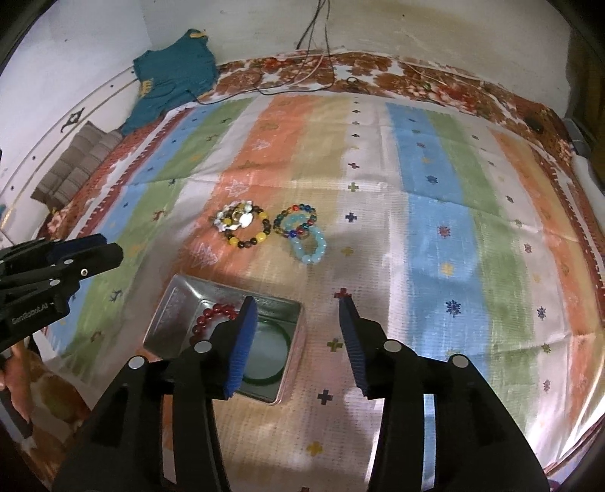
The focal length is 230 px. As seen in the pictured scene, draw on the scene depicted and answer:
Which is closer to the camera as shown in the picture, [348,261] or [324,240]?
[348,261]

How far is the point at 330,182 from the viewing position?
353mm

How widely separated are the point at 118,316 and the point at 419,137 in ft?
2.12

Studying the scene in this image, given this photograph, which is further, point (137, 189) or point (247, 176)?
point (137, 189)

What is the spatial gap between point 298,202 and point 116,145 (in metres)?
0.76

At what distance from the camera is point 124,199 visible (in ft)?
1.32

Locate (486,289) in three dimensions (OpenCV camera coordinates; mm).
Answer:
(248, 57, 236)

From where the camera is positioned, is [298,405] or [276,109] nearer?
[298,405]

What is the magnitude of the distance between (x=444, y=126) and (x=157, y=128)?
85.1 cm

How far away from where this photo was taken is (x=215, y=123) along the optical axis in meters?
0.53

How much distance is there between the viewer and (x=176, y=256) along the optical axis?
29.8 cm

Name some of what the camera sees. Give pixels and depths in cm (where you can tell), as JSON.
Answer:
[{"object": "shallow rectangular silver metal tin", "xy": [178, 303], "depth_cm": 22.2}, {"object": "smooth green bangle", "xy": [270, 360]}, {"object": "red bead bracelet", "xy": [210, 314]}, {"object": "striped bedspread", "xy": [435, 227], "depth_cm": 29.2}]

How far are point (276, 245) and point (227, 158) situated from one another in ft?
0.79

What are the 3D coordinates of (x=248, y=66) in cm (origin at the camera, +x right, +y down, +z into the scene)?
(-21.8, -74.4, 73.0)

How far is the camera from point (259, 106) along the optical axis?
0.54 meters

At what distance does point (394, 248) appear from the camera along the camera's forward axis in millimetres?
282

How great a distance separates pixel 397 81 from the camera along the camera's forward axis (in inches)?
23.13

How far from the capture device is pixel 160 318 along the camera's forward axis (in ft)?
0.64
